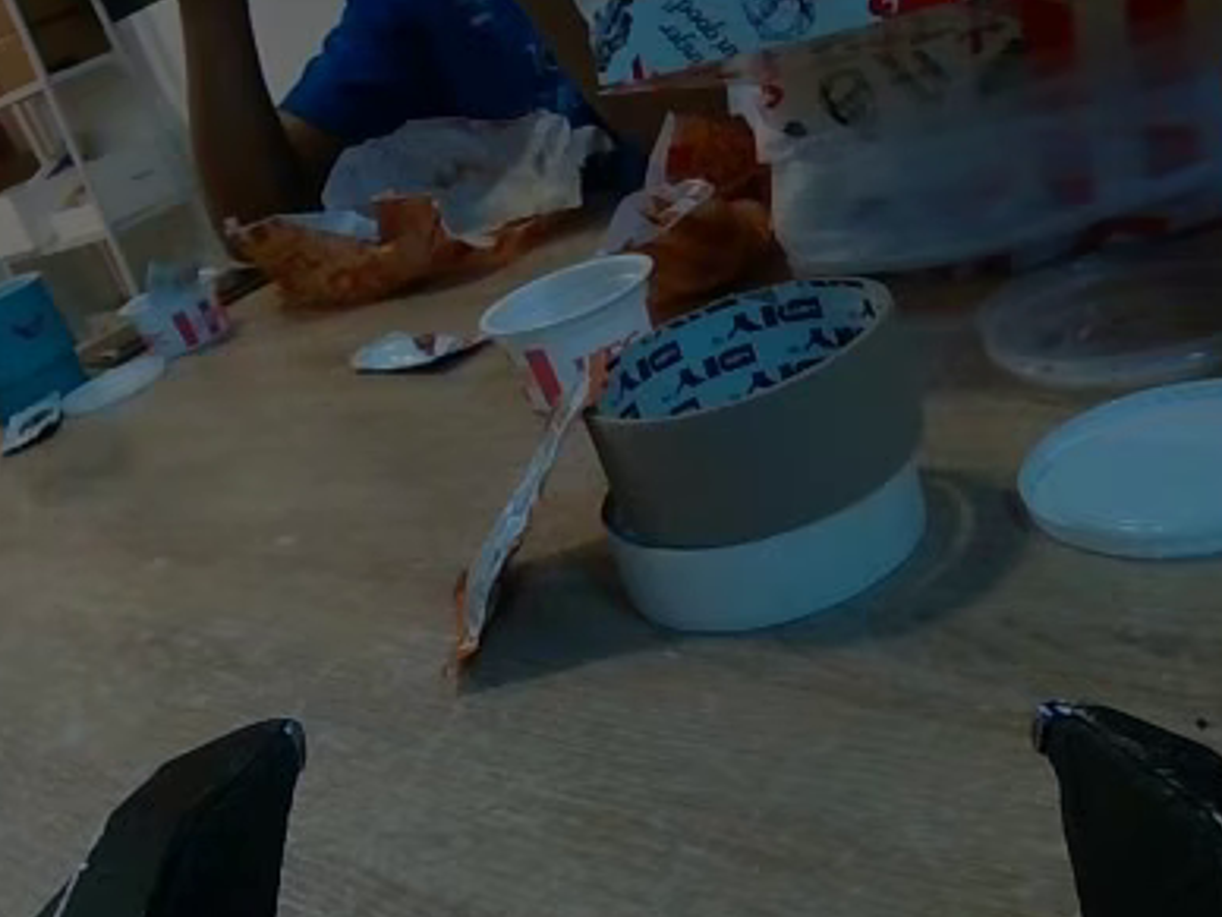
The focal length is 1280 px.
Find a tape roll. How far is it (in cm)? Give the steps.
Pixel: (763, 414)
Edges: (605, 467), (918, 359)
Span in the image = √((918 - 605)² + (467 - 359)²) = 331 px
Physical span ≈ 7.6 cm
Distance from the camera = focal length × physical span / span in the image = 1280 × 7.6 / 331 = 29.4 cm
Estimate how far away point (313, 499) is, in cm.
48.9
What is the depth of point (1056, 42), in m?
0.38
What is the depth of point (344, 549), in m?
0.43
